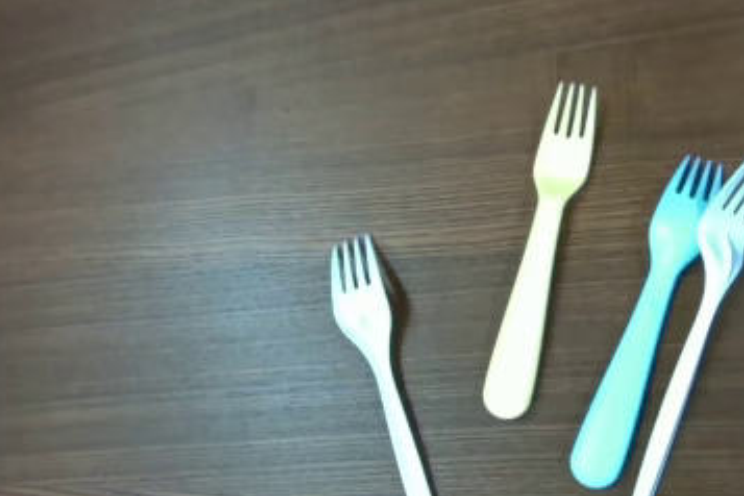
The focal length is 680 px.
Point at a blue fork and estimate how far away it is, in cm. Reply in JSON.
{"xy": [601, 447], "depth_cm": 29.9}
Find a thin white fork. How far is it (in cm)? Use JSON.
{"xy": [736, 211], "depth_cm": 29.7}
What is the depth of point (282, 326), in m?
0.350
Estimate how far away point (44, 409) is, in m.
0.376
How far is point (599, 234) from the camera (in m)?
0.320
